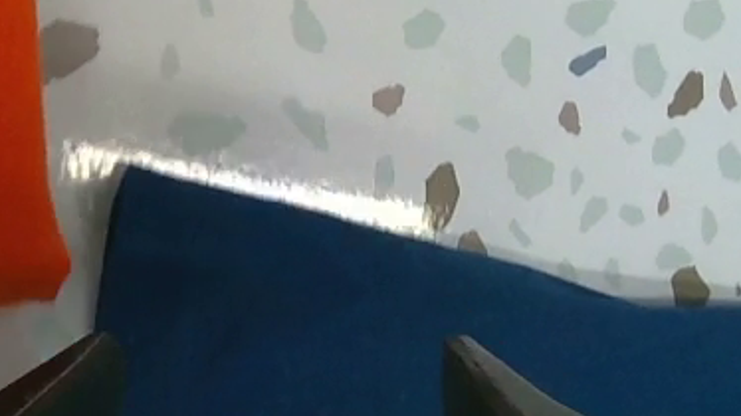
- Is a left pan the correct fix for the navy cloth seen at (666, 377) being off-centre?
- No
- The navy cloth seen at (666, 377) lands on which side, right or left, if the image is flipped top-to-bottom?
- Right
